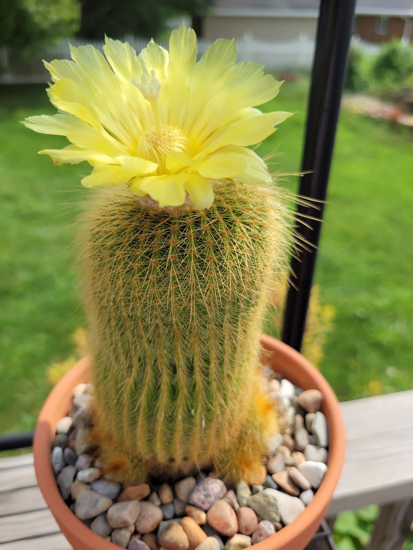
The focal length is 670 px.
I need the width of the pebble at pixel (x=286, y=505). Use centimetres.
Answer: My estimate is 1.7 centimetres.
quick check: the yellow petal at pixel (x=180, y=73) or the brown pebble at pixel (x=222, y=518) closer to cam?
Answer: The yellow petal is the nearer one.
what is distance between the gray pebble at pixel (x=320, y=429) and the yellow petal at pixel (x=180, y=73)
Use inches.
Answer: About 7.8 inches.
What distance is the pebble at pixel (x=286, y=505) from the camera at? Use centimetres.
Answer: It's roughly 32.1 centimetres from the lens.
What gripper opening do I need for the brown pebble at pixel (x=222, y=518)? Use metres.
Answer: Roughly 0.018 metres.
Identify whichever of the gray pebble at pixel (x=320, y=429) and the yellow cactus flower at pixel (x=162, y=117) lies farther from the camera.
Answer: Farther: the gray pebble
